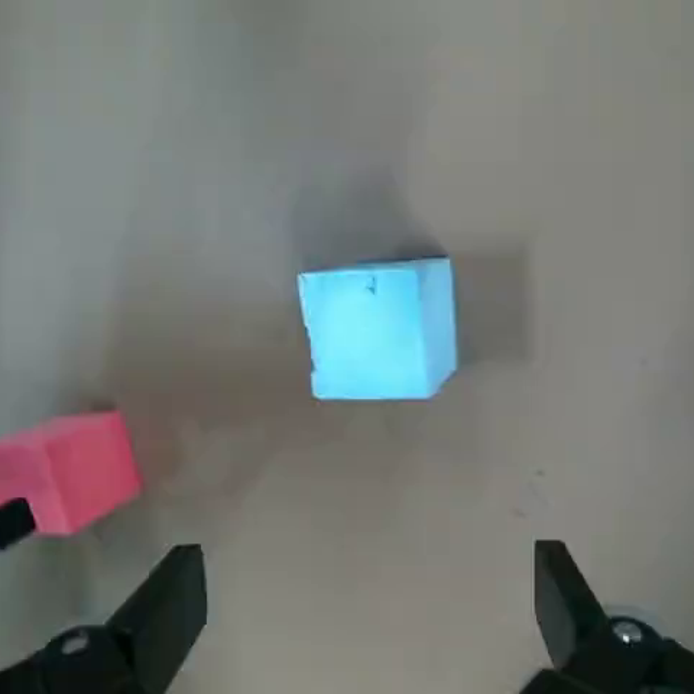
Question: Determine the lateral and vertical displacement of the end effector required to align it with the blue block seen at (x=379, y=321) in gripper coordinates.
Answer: 0.4 centimetres to the left, then 5.5 centimetres up

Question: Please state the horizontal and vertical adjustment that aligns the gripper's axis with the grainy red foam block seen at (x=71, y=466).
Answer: 20.2 centimetres to the left, then 4.1 centimetres down

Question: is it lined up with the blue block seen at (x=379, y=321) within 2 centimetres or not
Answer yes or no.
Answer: No

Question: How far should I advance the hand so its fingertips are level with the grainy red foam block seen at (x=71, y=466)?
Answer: 19.0 centimetres

